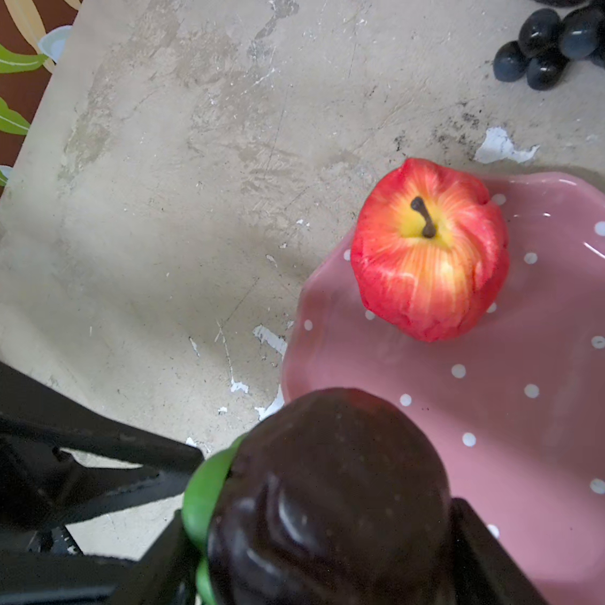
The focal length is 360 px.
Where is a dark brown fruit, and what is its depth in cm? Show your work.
Position in the image: (331, 489)
Edge pixels: (212, 514), (450, 514)
Apparent size = 450 − 212 = 238 px
Real size ≈ 5.0 cm
Distance = focal length × real size ÷ apparent size = 360 × 5.0 ÷ 238 = 7.6 cm
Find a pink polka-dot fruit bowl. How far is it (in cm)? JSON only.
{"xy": [582, 389], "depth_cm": 16.2}
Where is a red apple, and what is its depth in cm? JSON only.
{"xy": [428, 250], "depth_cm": 13.5}
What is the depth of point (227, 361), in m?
0.265
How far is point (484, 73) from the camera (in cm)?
21.6
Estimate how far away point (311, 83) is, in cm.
27.4
